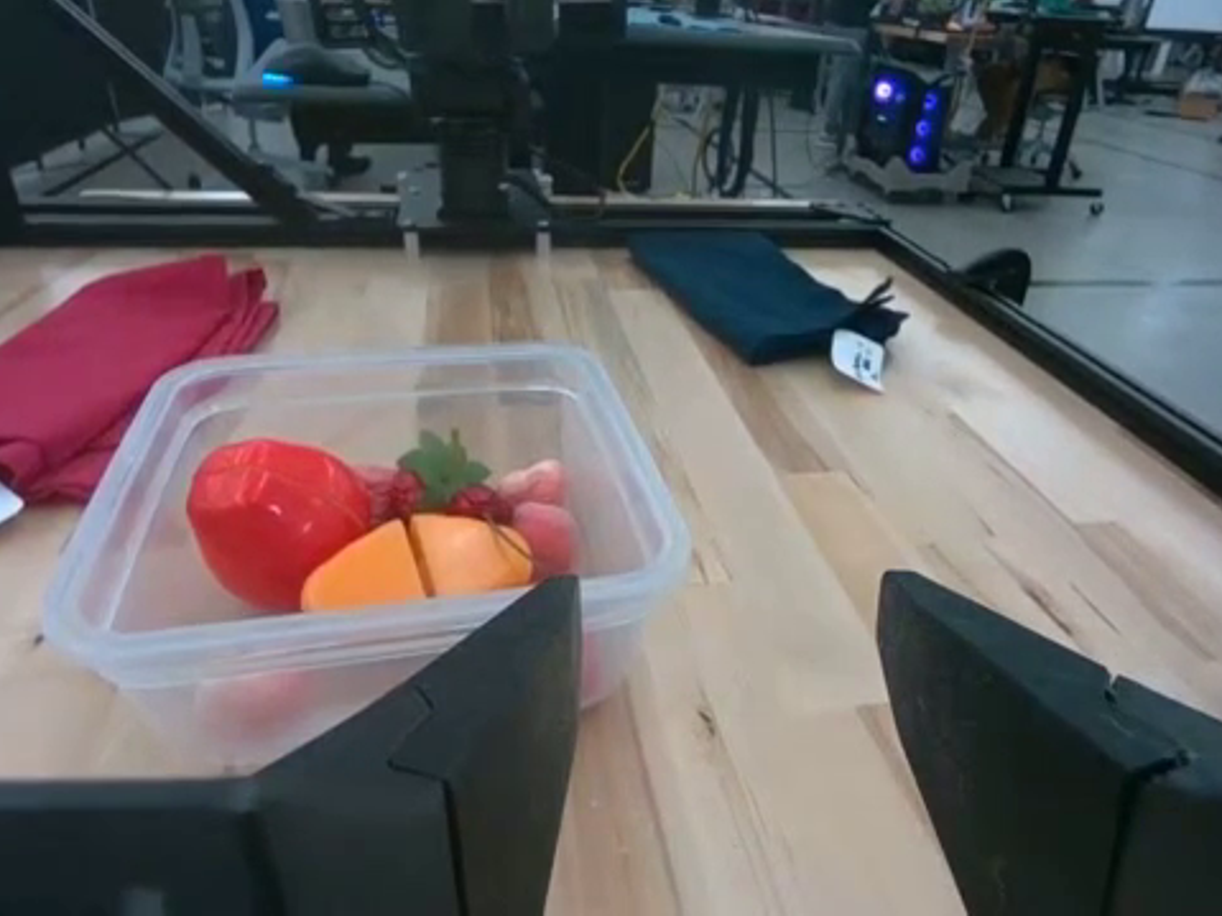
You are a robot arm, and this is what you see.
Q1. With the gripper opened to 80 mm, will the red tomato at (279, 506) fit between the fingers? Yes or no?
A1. yes

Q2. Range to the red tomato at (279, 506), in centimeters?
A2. 28.0 cm

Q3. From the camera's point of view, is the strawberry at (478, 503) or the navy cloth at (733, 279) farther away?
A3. the navy cloth

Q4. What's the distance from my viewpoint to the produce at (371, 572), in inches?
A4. 10.8 in

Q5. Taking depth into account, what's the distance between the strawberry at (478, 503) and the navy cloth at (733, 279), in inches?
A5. 14.3 in

